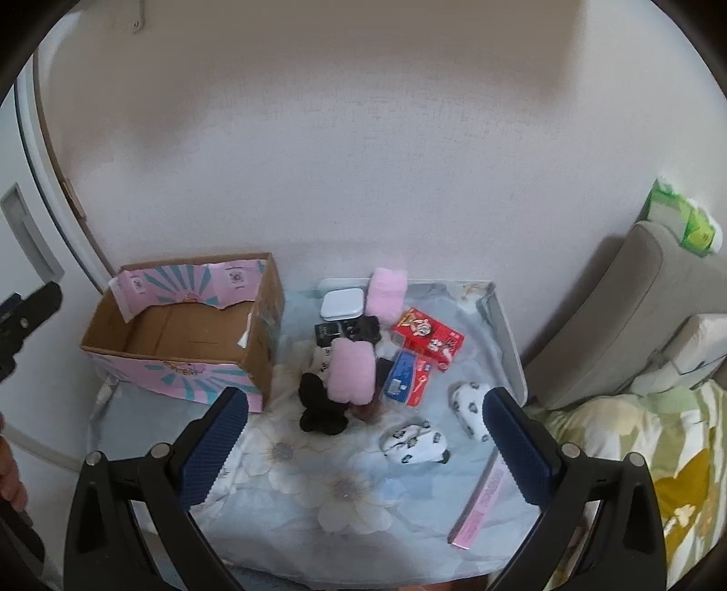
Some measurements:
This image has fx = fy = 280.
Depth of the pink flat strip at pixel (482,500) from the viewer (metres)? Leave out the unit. 0.238
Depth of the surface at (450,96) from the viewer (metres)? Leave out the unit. 0.205
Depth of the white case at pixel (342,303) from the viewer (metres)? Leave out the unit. 0.386
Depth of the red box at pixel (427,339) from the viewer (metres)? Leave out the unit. 0.349
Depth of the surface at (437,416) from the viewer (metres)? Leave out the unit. 0.311
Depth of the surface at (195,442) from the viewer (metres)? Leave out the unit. 0.067
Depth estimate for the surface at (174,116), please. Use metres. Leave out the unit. 0.199
